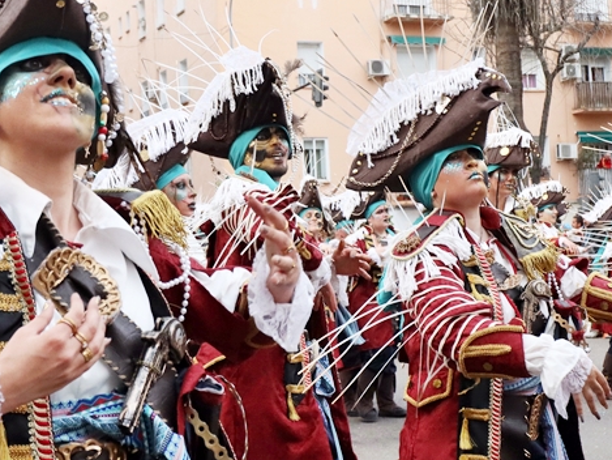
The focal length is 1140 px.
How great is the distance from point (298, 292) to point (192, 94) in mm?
5107

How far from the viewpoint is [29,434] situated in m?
2.42

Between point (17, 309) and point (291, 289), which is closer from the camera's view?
point (17, 309)

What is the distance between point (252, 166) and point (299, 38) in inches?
844

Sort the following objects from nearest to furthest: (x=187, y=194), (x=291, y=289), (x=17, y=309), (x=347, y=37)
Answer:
(x=17, y=309) < (x=291, y=289) < (x=187, y=194) < (x=347, y=37)

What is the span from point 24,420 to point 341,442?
3.47 metres

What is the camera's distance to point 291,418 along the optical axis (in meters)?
5.30

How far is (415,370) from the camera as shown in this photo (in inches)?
184

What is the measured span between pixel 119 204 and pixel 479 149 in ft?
7.43

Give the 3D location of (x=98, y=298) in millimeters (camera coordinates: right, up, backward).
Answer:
(-438, -144, -2424)

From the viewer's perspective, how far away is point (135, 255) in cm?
281

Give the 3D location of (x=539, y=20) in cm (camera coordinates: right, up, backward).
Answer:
(367, 329, -1773)

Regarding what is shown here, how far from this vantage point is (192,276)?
9.82 ft

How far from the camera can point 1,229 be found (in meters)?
2.53

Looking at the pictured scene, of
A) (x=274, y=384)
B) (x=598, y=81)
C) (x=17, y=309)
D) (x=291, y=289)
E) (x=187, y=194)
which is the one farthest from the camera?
(x=598, y=81)

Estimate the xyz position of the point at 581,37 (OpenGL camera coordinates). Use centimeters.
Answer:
(652, 456, -2676)

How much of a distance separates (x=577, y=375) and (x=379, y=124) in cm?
171

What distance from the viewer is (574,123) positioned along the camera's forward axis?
3346 cm

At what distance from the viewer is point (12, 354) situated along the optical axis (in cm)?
214

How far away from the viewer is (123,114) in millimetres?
3111

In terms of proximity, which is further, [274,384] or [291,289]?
[274,384]

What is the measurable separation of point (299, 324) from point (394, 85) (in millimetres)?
2216

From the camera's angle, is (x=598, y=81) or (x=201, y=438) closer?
(x=201, y=438)
